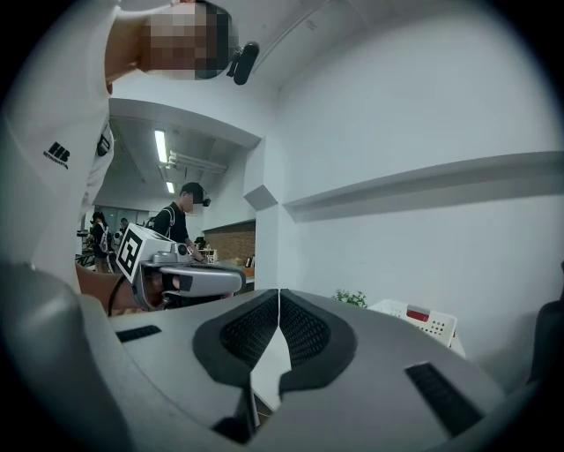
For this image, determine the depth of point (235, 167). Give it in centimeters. 270.3
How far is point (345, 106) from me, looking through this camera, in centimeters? 69.3
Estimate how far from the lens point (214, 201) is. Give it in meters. 3.668
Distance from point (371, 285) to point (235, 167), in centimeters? 302.9
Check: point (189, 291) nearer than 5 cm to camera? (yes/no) no
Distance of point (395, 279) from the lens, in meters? 0.564
